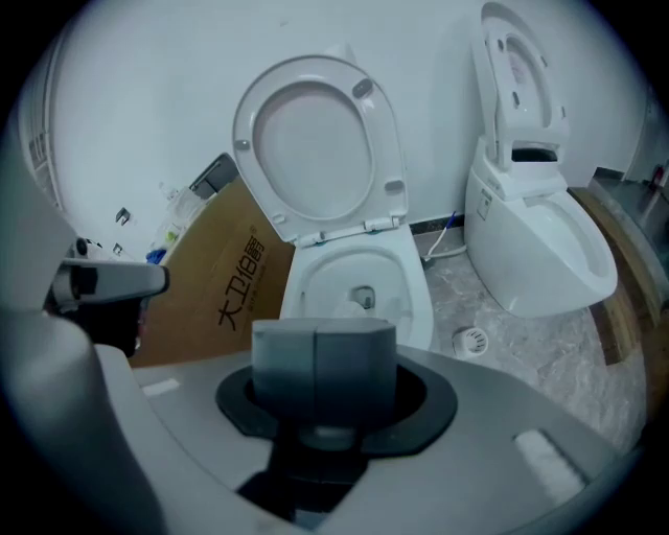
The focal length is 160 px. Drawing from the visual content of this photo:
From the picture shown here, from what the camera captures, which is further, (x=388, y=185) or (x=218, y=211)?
(x=218, y=211)

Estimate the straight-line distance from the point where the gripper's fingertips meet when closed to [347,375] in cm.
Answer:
5.2

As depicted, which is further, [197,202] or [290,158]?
[197,202]

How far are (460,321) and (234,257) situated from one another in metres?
0.872

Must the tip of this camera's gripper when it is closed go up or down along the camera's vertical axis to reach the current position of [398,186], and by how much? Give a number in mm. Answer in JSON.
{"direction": "up", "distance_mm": 222}

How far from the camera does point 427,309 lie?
266 mm

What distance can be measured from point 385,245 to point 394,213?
8.2 centimetres

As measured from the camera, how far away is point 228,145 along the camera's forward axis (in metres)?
0.461

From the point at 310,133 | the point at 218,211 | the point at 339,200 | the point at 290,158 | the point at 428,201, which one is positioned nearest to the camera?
the point at 310,133

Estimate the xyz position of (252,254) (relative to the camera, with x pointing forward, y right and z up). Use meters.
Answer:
(0.541, -0.312, 0.038)

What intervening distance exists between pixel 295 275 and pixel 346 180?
0.934 ft

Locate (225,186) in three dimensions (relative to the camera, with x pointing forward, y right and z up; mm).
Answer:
(449, -389, 274)

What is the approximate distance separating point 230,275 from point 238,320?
0.473ft

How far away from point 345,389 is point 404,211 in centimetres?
37.6

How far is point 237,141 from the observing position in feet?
0.836

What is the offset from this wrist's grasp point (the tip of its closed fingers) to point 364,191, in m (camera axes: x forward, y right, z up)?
(0.226, 0.069, 0.217)

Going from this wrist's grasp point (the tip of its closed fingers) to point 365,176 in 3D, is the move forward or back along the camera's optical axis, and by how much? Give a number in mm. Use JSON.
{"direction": "forward", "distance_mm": 201}

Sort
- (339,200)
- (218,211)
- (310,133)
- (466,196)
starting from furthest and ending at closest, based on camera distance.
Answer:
(466,196), (218,211), (339,200), (310,133)

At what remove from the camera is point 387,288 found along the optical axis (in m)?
0.456

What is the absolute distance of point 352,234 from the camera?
43.5 cm

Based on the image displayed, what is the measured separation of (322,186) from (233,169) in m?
0.383

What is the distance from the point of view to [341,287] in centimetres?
53.3

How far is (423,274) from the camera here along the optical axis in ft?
1.012

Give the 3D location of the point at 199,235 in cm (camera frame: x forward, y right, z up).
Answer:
(35.3, -38.3, 8.1)

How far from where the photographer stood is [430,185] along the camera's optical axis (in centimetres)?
60.2

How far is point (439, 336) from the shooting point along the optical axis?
0.519 m
